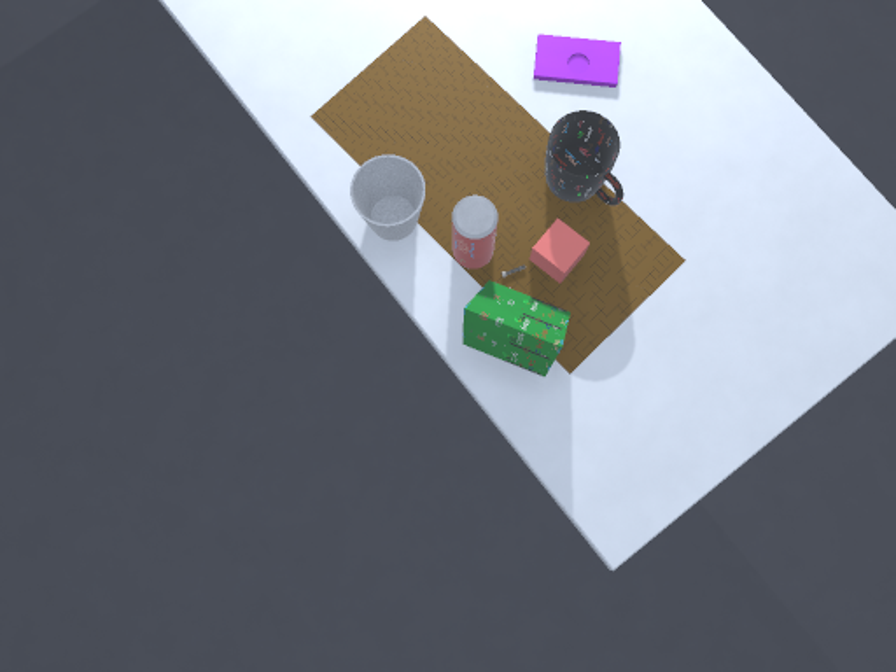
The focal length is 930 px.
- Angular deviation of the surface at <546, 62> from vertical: 90°
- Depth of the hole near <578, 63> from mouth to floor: 0.3 cm
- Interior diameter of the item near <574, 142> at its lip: 8.4 cm
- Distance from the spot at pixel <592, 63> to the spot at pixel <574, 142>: 11.9 cm
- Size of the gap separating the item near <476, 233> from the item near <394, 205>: 4.1 cm
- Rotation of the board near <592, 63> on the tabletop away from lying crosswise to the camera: 6°
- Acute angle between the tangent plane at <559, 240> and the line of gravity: 90°
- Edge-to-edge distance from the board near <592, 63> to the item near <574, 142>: 9.2 cm
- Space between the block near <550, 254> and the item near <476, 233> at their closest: 4.7 cm
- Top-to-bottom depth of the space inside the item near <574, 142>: 9.5 cm
